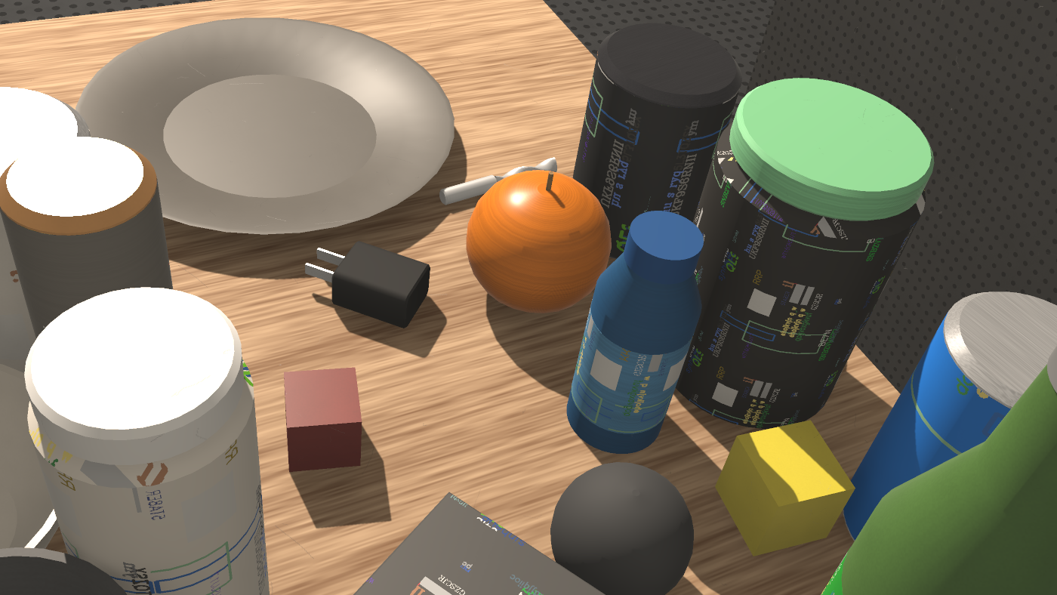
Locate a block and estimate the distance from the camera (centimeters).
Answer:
(322, 419), 43.8 centimeters

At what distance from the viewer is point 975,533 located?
267 mm

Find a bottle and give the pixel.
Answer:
(637,335)

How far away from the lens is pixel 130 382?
0.290m

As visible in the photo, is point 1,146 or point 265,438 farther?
point 265,438

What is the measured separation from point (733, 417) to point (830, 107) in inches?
5.87

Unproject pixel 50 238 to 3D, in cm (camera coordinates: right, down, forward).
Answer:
(-16.2, -2.0, 35.6)

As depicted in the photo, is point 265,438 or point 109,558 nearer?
point 109,558

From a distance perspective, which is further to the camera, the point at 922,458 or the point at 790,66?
the point at 790,66

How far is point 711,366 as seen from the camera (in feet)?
1.586

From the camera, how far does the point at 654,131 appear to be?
0.515 meters

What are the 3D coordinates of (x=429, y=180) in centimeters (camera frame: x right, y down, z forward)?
(-5.7, -6.8, 60.9)

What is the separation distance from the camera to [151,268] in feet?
1.274

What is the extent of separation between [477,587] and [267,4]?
0.508m

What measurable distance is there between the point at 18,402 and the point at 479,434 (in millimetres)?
193

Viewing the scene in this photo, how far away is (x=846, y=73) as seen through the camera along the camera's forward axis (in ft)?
3.024

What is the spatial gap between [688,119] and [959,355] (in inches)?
7.24

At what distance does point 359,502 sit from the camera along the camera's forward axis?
0.447 metres

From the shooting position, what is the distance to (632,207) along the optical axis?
54.9cm
